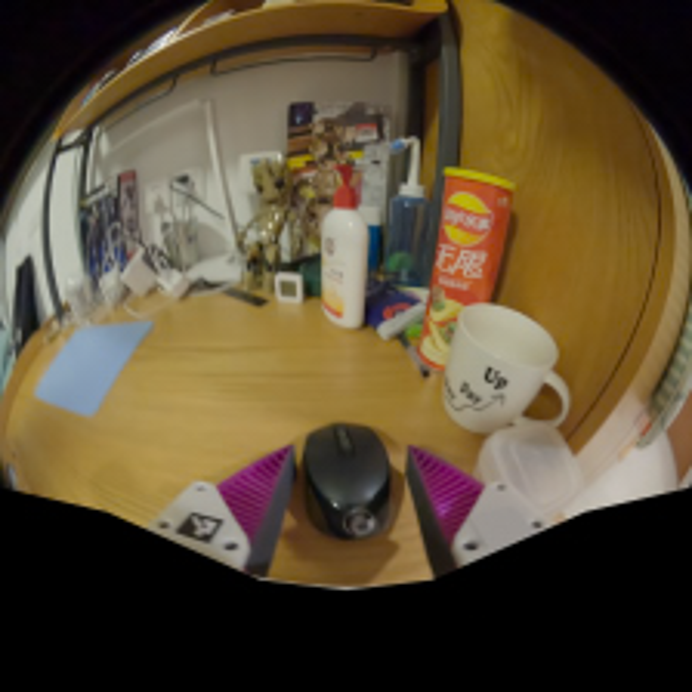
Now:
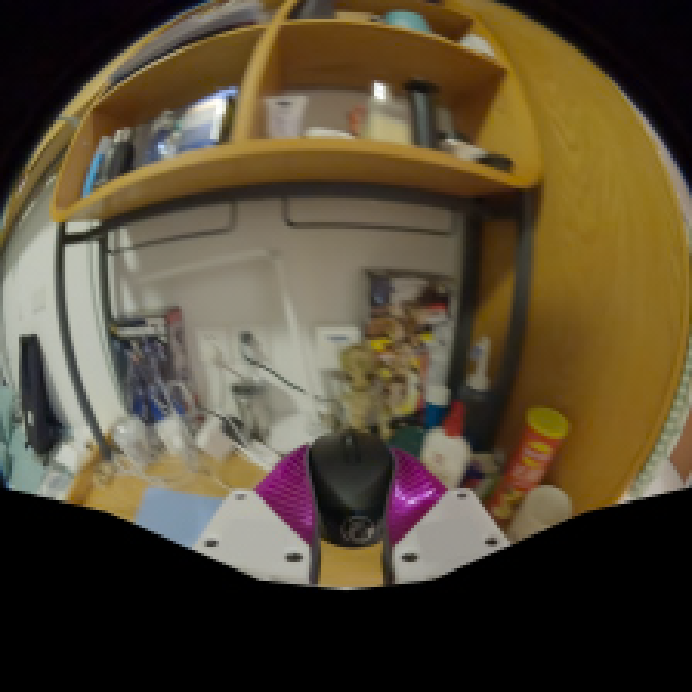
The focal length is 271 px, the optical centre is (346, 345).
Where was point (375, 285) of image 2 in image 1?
[295, 108]
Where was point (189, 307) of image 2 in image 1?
[141, 167]
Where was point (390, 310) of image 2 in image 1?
[312, 129]
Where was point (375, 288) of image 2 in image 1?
[295, 110]
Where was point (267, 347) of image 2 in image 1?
[201, 186]
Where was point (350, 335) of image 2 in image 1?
[272, 156]
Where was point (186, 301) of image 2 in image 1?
[139, 162]
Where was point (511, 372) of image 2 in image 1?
hidden
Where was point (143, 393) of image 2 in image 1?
[97, 252]
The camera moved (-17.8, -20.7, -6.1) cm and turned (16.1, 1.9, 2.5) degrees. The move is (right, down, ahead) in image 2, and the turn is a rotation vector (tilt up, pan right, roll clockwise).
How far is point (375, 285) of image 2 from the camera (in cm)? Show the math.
Same point in image 1: (295, 108)
Lens distortion: too large to triangulate
Depth by eye ≈ 50.4 cm
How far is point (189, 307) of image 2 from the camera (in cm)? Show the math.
Same point in image 1: (141, 167)
Lens distortion: too large to triangulate
Depth by eye ≈ 53.8 cm
